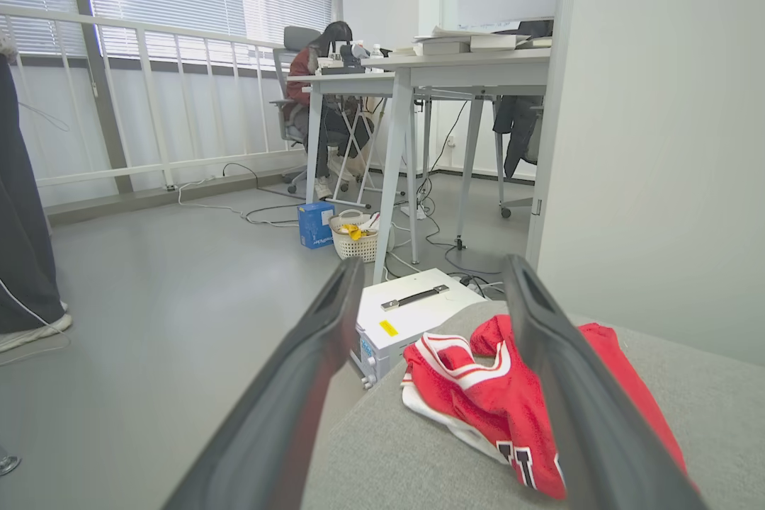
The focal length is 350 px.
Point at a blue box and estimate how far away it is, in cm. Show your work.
Location: (314, 213)
Edges: (315, 202), (315, 247)
Size in the image = 247 − 202 = 45 px
Physical size ≈ 18.7 cm
Distance = focal length × physical size ÷ size in the image = 350 × 18.7 ÷ 45 = 145.4 cm
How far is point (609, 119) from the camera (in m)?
0.577
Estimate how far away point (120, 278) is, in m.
1.220
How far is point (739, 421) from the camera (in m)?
0.287
